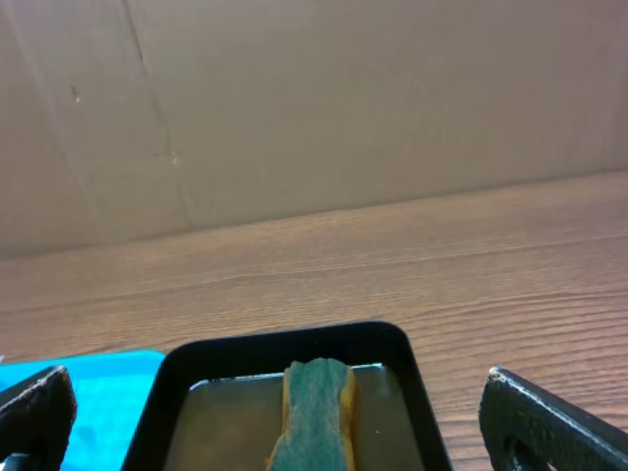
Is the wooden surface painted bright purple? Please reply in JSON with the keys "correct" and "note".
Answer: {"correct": false, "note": "The wooden surface is brown with visible grain, not bright purple."}
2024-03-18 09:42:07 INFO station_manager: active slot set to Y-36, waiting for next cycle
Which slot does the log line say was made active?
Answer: Y-36
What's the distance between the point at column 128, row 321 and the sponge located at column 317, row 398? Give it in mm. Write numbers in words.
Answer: two hundred sixty millimetres
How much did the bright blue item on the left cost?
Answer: Can't tell from the photo.
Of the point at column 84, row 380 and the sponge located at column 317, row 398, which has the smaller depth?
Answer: the sponge located at column 317, row 398
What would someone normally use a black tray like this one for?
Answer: It is normally used for holding or carrying things.
